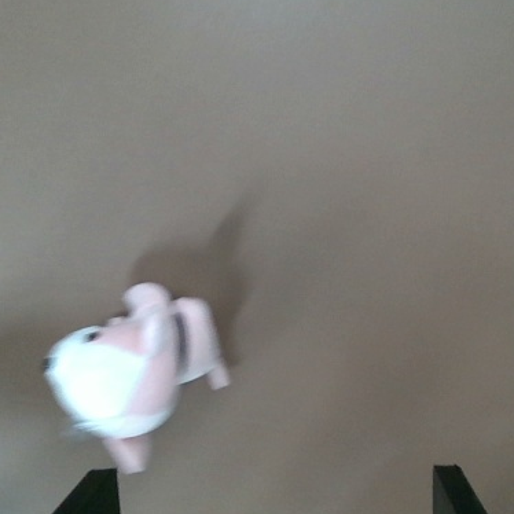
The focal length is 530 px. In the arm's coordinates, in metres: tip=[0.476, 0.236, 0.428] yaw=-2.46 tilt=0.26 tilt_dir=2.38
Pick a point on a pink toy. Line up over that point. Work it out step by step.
Pink toy: at (117, 374)
Going straight down, the gripper lands at: (282, 191)
Error right in the picture ≈ -0.143 m
Error up in the picture ≈ -0.121 m
Picture right, in the arm's axes = (cos(yaw), sin(yaw)) = (cos(-2.46), sin(-2.46)) = (-0.777, -0.630)
Picture up, in the arm's axes = (-sin(yaw), cos(yaw)) = (0.630, -0.777)
Move = error right × picture right + error up × picture up = -0.143 × (-0.777, -0.630) + (-0.121) × (0.630, -0.777) = (0.035, 0.184) m
Target = tip + move = (0.476, 0.236) + (0.035, 0.184) = (0.511, 0.420) m
Distance to move = √(0.035² + 0.184²) = 0.187 m
Lined up before the move (within 0.02 m)? 0.187 ≥ 0.02, so no
